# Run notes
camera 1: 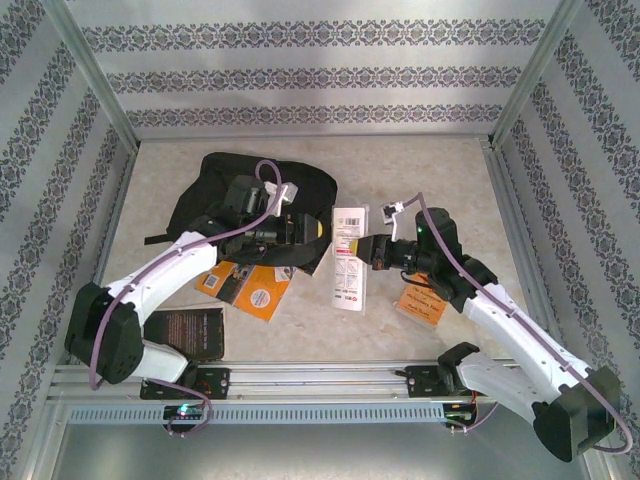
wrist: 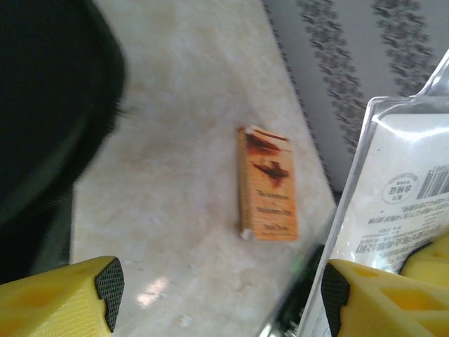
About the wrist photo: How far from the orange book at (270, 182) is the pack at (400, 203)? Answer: 31.5 cm
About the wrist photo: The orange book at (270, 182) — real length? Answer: 17.2 cm
